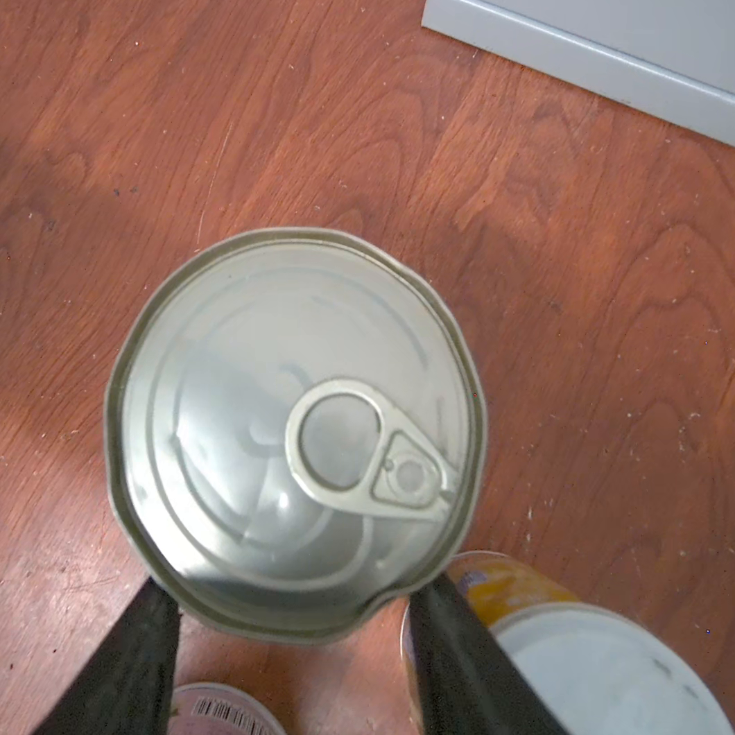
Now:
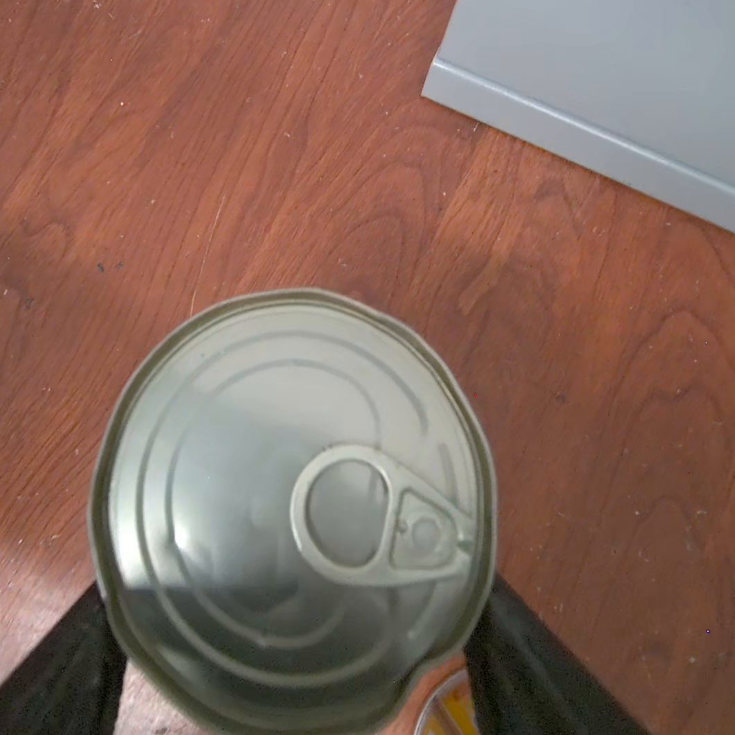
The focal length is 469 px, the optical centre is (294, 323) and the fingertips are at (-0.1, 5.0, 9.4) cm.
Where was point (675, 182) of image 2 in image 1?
[677, 97]
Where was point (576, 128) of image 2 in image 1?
[576, 47]
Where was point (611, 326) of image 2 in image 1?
[607, 239]
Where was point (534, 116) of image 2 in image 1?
[534, 37]
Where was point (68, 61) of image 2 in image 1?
[88, 6]
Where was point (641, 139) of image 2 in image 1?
[642, 54]
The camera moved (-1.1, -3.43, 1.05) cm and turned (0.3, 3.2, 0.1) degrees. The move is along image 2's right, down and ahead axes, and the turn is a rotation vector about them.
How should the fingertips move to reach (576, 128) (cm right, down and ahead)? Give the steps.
Match in image 1: (576, 47)
Lens distortion: small
With the camera's turn undone = (576, 47) rotated by (-0.3, -3.2, -0.1) degrees = (540, 58)
Disparity in y = 58 − 128 = -70 px
Pixels from centre = 58 − 323 = -265 px
Depth = (focal length × move down − pixels from centre × move ahead) ÷ disparity = (469 × (-3.43) − (-265) × 1.05) ÷ (-70) = (-1608.67 − (-278.25)) ÷ (-70) = -1330.42 ÷ (-70) = 19.0 cm
Right of the camera ≈ 11.5 cm
Down from the camera ≈ -7.4 cm
Offset = (right, down, depth) − fingertips = (11.5, -7.4, 19.0) − (-0.1, 5.0, 9.4) = (11.6, -12.4, 9.6) cm
Between the fingers? no
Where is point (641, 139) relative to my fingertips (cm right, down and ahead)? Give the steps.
Match in image 1: (642, 54)
Lens distortion: small, but non-square pixels can throw off triangulation
Depth by eye ≈ 19.1 cm
Right of the camera ≈ 14.2 cm
Down from the camera ≈ -7.1 cm
Offset = (right, down, depth) − fingertips = (14.2, -7.1, 19.1) − (-0.1, 5.0, 9.4) = (14.3, -12.1, 9.7) cm
Between the fingers? no
